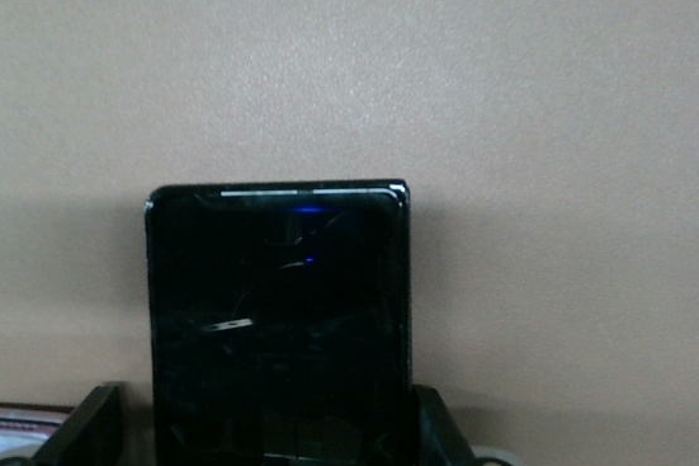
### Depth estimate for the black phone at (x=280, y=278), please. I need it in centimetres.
12

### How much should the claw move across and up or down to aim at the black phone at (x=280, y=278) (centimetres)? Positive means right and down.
(+1, -5)

